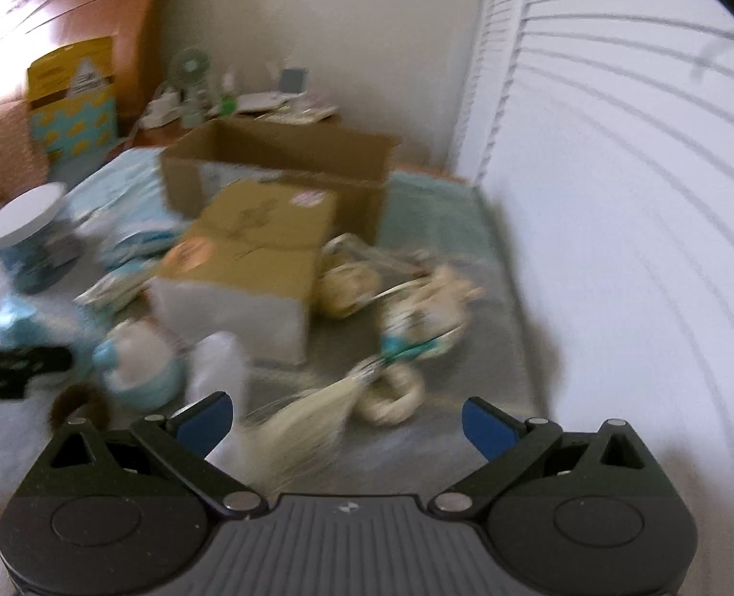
* **camera-to-spot at <50, 197> distance:** 8.8 inches
* **depth reading for the spot at <563, 192>:** 10.1 inches
* **the spot at <154, 109> camera range:** 28.2 inches
